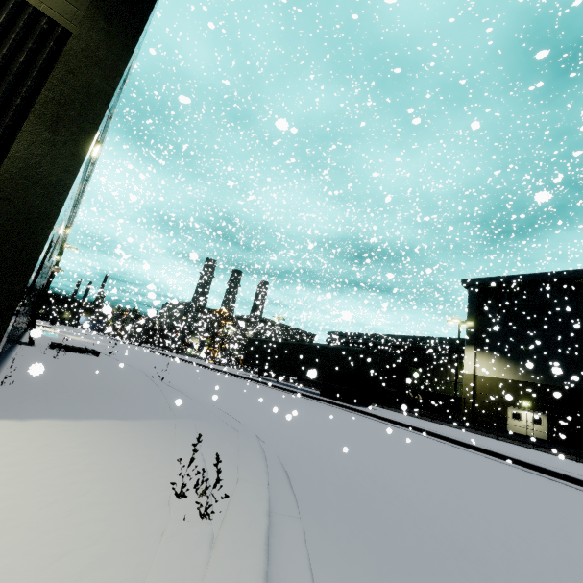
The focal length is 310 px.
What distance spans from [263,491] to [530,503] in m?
6.26

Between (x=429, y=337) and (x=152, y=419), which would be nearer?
(x=152, y=419)

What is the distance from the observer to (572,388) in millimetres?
27097

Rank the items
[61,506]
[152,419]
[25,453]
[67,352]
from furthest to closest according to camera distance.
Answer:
[67,352], [152,419], [25,453], [61,506]

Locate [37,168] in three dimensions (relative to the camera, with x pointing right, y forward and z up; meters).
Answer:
(-3.23, 3.88, 1.57)

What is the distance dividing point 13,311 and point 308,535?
13.6 feet

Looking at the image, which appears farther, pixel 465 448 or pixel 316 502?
pixel 465 448

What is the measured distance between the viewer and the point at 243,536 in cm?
225

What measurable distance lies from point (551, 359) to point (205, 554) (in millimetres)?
36755

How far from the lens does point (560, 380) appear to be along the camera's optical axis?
91.4 feet

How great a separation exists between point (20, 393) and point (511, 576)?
6933mm

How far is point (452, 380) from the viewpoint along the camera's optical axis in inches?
1426

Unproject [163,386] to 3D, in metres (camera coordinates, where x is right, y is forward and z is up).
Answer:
(-3.85, 9.30, -2.86)

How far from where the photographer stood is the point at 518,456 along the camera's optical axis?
11476 mm

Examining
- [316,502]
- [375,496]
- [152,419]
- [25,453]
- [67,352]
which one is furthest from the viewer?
[67,352]

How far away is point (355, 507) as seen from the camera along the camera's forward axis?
404cm

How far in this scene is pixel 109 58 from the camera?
447 cm

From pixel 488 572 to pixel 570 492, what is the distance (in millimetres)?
7926

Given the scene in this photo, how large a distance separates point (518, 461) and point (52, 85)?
50.7ft

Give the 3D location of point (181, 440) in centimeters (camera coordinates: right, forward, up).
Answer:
(-151, 423, -203)

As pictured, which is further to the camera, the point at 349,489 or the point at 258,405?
the point at 258,405

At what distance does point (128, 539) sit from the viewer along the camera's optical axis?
6.56ft

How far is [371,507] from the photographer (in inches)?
164
